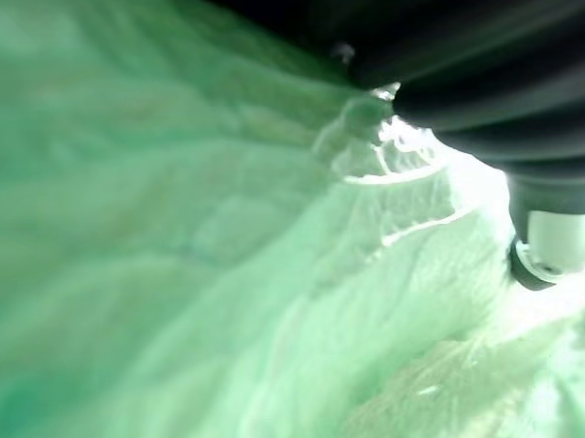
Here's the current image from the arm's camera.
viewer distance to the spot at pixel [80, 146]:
6 cm
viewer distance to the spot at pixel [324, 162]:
10 cm
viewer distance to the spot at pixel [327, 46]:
7 cm
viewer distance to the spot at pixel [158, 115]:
7 cm
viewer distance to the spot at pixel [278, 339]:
10 cm
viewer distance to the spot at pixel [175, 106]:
7 cm
